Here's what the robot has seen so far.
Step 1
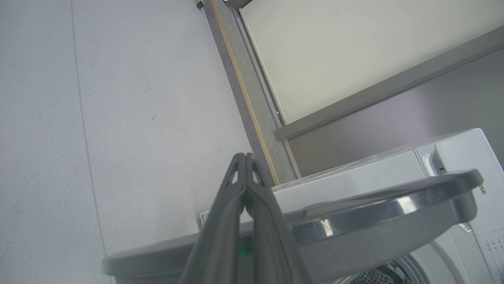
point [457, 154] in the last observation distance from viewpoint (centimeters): 39
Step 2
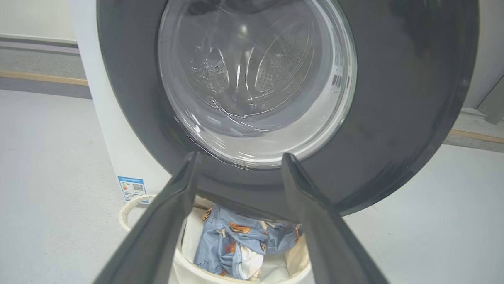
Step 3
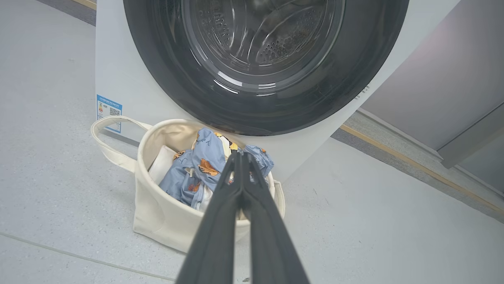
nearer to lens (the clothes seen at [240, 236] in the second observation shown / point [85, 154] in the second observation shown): clothes seen at [240, 236] in the second observation shown
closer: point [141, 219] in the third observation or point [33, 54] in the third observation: point [141, 219] in the third observation
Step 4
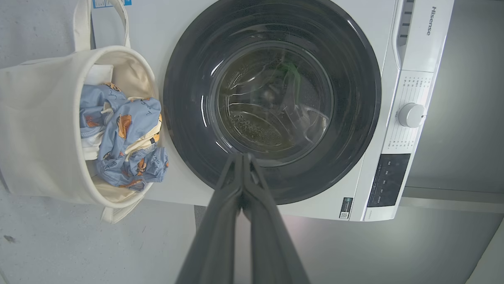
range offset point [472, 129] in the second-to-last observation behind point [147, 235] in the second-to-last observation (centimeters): 124
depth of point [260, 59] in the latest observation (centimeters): 48
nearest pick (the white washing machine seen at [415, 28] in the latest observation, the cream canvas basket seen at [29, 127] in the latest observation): cream canvas basket
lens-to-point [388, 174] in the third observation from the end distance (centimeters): 26
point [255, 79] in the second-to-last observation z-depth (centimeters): 48
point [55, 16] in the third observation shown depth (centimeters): 97
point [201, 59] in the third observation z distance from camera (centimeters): 45
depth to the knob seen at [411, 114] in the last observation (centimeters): 47
